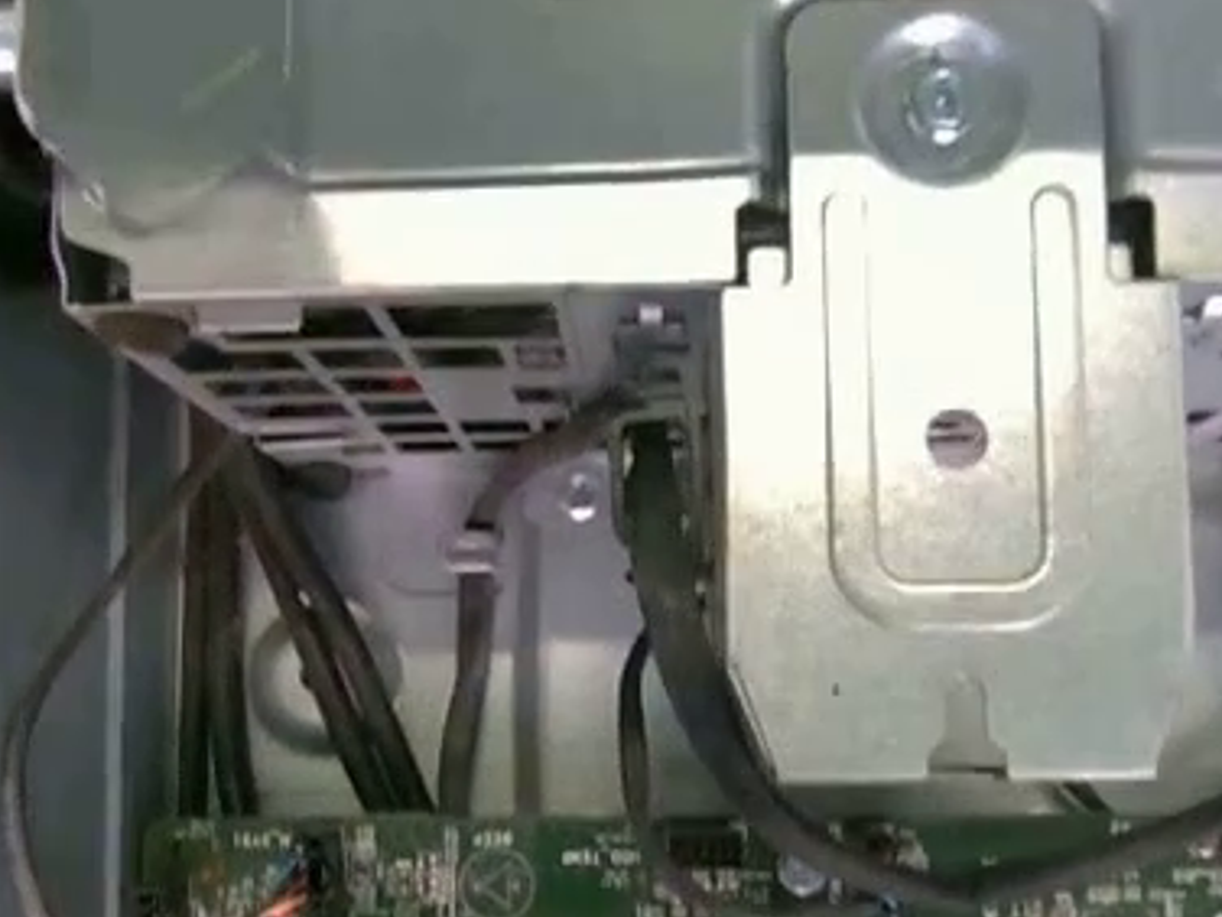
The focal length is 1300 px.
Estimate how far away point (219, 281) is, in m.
0.141
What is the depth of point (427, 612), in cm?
23.5
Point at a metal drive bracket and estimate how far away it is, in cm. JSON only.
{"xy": [953, 528], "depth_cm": 13.4}
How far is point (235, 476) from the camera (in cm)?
22.2
